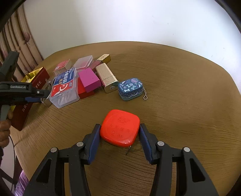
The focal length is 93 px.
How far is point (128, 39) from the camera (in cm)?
37.6
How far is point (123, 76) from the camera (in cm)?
18.8
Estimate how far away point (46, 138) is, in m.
0.13
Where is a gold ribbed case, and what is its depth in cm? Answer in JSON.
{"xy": [107, 78], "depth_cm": 16.4}
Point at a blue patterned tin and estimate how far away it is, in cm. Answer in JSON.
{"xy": [130, 89], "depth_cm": 13.5}
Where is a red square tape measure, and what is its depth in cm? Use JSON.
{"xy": [118, 120], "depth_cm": 11.1}
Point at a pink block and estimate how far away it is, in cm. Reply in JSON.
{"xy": [89, 79], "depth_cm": 15.7}
